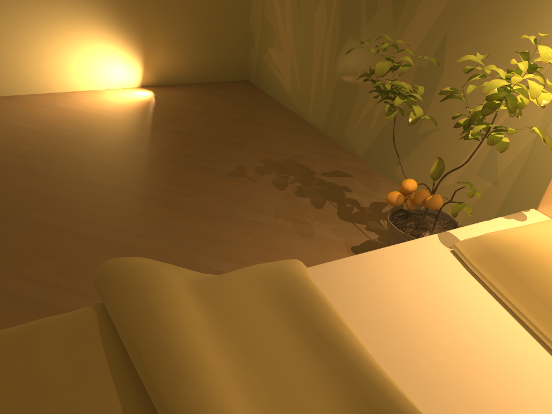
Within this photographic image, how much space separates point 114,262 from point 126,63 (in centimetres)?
279

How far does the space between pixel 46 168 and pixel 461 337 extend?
6.98ft

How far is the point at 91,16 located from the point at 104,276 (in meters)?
2.78

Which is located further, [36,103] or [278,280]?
[36,103]

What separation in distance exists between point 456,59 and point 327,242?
97cm

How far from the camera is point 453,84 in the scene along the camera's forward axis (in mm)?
2142

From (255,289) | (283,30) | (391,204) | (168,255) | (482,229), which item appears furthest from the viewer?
(283,30)

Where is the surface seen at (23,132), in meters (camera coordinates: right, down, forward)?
(-1.45, -0.43, 2.80)

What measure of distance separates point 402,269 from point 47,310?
1146 millimetres

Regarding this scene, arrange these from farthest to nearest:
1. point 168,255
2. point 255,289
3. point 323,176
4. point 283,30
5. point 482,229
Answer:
point 283,30
point 323,176
point 168,255
point 482,229
point 255,289

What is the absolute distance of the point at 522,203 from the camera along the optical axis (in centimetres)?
194

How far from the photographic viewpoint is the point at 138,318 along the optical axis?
0.93m

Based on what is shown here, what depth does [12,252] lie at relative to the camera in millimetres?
1845

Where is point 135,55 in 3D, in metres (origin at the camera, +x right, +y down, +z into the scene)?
(-1.02, -1.11, 3.55)

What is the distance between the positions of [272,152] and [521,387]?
2033 mm

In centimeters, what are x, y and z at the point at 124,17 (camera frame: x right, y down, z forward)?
(-106, -132, 339)

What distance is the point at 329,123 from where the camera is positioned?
10.1ft

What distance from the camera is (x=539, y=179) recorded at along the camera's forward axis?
1853mm

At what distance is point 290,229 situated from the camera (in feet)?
6.99

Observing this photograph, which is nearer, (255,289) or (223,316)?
(223,316)

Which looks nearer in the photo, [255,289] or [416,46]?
[255,289]

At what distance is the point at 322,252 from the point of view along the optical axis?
6.56 feet

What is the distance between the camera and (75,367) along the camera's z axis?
895 millimetres
